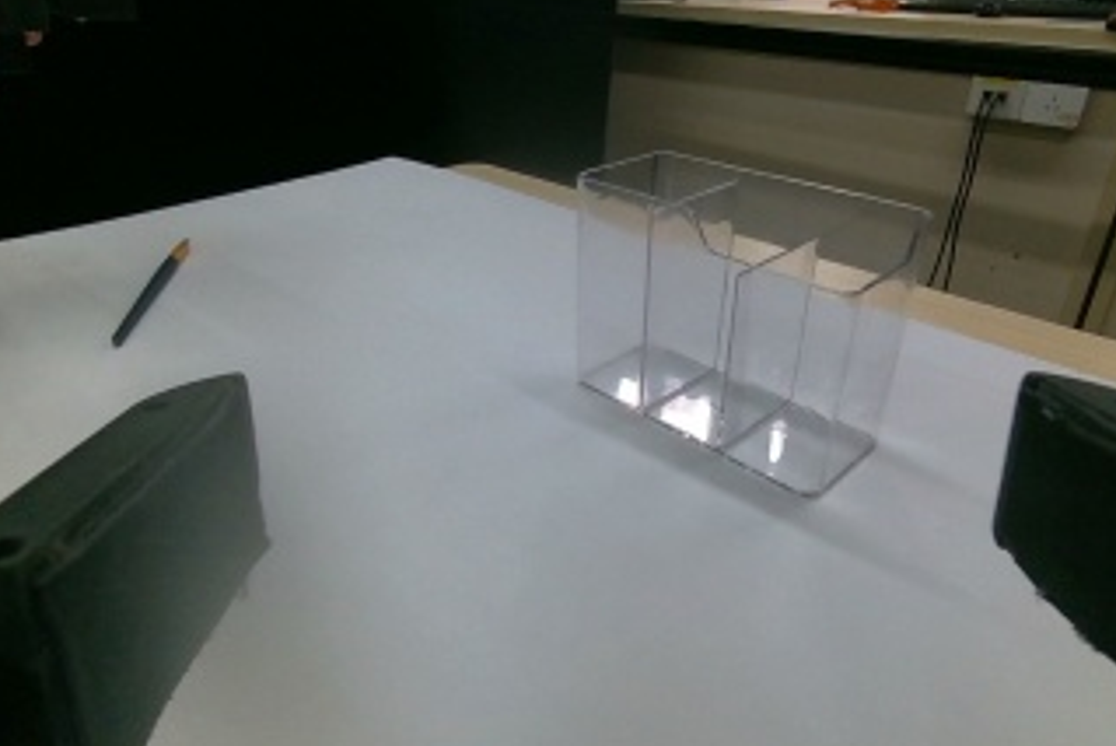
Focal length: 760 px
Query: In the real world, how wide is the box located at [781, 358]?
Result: about 130 millimetres
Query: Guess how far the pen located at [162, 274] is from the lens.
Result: about 471 millimetres
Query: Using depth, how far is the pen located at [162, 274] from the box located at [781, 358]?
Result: about 383 millimetres
